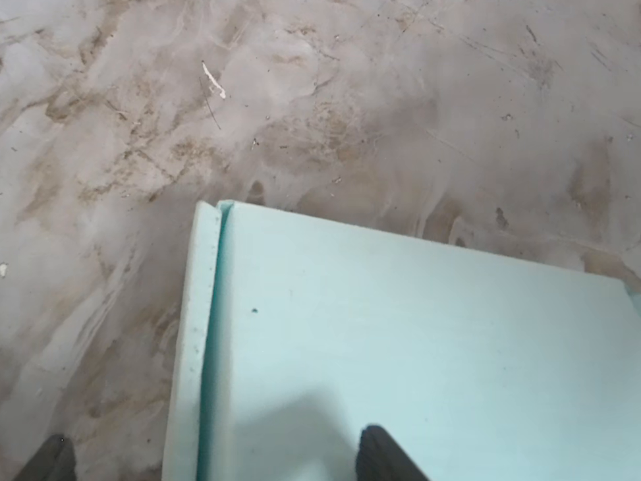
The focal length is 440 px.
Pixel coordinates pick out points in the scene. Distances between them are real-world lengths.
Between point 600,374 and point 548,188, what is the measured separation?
119 millimetres

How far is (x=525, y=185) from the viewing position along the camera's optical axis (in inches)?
9.76

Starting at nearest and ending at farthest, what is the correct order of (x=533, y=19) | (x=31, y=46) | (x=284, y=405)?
(x=284, y=405) → (x=31, y=46) → (x=533, y=19)

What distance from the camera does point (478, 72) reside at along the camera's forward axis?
0.263 meters

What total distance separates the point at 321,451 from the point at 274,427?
0.011 m

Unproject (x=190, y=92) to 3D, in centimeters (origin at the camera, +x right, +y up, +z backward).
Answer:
(-5.6, 5.9, -17.9)

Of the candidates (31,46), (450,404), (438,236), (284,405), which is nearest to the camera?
(284,405)

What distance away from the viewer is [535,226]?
0.791 ft

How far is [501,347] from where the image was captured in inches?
5.67

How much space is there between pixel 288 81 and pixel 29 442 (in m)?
0.166

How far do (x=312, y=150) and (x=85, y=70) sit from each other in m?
0.101

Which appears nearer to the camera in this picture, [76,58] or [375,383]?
[375,383]

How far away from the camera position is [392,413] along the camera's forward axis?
0.118 m

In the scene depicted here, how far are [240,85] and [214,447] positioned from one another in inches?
5.60

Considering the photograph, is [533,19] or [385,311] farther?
[533,19]

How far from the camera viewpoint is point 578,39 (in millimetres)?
314

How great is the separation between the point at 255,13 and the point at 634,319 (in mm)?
184

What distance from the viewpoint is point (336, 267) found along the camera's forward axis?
0.429ft

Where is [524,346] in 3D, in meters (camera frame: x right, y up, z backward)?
(0.056, -0.028, -0.149)

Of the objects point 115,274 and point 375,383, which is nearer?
point 375,383

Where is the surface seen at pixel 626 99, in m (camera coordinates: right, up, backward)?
(0.175, 0.081, -0.312)

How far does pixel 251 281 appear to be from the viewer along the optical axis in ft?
0.382

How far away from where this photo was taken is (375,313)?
0.423ft
